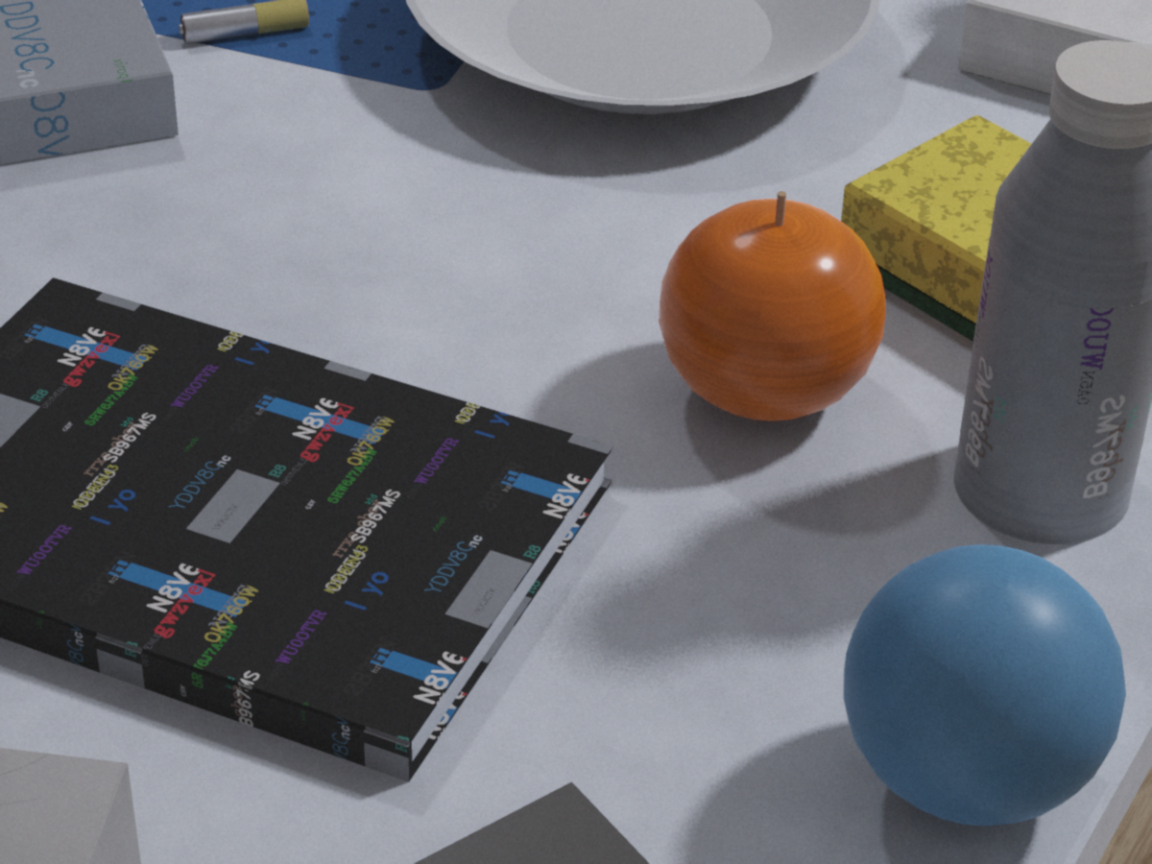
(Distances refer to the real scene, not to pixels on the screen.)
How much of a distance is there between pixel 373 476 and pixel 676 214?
172mm

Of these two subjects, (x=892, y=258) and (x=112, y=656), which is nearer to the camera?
(x=112, y=656)

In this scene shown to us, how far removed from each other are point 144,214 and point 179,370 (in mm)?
101

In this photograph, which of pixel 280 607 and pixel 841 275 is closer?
pixel 280 607

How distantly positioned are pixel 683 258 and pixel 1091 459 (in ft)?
0.415

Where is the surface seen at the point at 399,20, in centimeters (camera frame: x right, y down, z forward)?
(-6.3, -14.7, 90.5)

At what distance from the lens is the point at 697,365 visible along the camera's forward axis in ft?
2.329

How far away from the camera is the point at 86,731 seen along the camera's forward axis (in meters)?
0.635

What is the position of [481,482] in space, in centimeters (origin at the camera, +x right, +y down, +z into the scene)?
(-2.6, 1.4, 69.1)

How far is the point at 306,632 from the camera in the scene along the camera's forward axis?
0.644 metres

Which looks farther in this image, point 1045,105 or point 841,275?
point 1045,105

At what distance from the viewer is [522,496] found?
2.253 ft

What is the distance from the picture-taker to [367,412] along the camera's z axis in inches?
28.08

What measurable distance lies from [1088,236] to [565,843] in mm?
199

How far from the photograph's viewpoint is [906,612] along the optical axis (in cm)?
58.8

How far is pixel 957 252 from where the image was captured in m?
0.754

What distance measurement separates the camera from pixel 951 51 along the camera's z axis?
2.945ft

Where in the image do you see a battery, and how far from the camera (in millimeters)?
(244, 20), 888 millimeters
